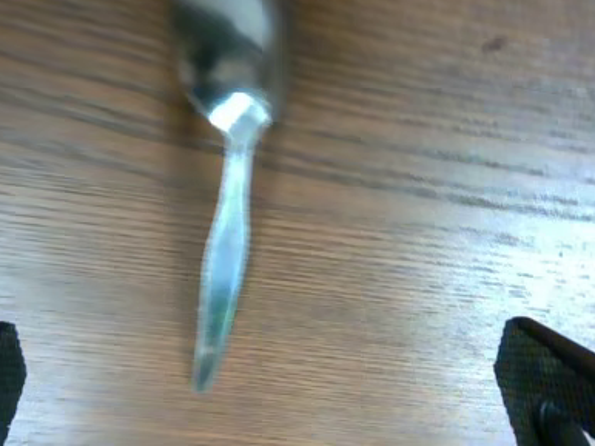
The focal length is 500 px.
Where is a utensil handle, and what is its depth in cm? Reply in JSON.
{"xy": [225, 253], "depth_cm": 13.7}
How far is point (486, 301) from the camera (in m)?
0.148
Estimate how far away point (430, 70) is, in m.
0.114
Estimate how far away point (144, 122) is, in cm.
11.9
